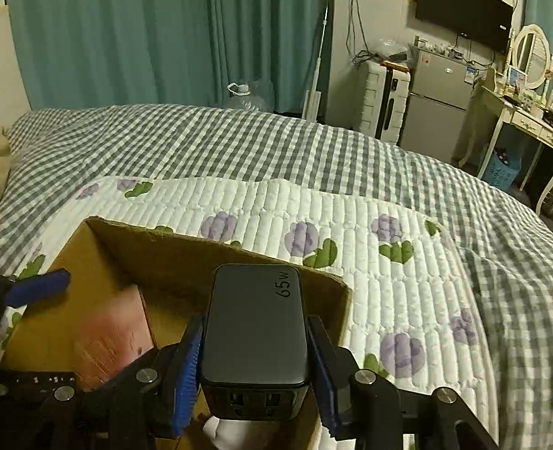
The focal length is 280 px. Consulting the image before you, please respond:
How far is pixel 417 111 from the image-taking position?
1.50 m

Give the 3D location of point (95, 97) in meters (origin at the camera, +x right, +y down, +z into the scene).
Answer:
(-0.820, -0.616, 1.025)

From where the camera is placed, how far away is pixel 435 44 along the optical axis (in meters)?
1.36

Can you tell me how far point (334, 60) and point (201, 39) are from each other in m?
0.97

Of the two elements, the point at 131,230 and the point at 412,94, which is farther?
the point at 412,94

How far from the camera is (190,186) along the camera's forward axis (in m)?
0.38

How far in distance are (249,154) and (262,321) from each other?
351mm

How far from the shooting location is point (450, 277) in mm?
268

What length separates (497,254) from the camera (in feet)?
0.95

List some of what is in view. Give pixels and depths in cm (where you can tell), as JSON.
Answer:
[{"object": "dressing table", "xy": [532, 119]}, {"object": "small fridge", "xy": [435, 100], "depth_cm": 142.4}, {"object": "white floral quilt", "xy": [371, 261], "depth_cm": 30.0}, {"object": "grey checked cover", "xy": [210, 141], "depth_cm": 45.2}]

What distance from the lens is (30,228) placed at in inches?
10.43

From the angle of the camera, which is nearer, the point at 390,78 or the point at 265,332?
the point at 265,332

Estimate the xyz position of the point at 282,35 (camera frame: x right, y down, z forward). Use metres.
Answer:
(0.067, -1.395, 1.753)

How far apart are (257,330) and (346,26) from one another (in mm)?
2119

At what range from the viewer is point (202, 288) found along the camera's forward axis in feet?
0.77

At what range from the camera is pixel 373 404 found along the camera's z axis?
0.206ft

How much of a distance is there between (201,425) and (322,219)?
25.9 cm

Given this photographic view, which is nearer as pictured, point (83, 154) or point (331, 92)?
point (83, 154)
